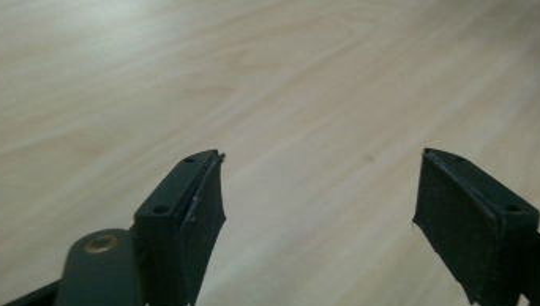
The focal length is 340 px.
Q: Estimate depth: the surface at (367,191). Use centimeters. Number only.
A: 19.1
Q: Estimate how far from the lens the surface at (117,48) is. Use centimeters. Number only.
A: 22.1
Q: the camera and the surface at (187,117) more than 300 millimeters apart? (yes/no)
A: No.
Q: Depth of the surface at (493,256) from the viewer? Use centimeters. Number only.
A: 6.8
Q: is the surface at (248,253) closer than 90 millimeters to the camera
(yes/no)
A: No.
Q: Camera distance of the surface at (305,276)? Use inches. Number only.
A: 6.4
